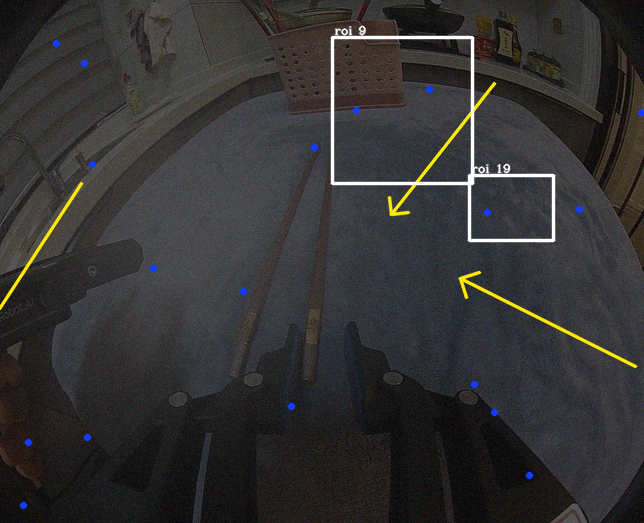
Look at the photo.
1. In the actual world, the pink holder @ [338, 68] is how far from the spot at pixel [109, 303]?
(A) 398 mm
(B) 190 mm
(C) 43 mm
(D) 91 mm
(A)
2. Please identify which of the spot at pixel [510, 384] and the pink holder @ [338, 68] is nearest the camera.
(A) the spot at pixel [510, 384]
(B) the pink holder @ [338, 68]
(A)
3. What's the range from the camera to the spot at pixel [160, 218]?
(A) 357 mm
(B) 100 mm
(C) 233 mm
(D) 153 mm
(C)
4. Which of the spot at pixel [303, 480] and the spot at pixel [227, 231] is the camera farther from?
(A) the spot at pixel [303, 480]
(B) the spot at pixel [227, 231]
(B)
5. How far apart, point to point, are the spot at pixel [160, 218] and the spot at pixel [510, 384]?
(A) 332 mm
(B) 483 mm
(A)
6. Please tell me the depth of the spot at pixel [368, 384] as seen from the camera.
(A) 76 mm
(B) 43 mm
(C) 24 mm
(A)
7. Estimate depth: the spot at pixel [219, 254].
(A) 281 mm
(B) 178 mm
(B)
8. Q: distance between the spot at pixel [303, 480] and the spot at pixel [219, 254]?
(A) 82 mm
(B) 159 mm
(B)
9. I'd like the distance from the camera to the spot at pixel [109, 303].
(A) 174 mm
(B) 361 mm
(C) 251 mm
(A)
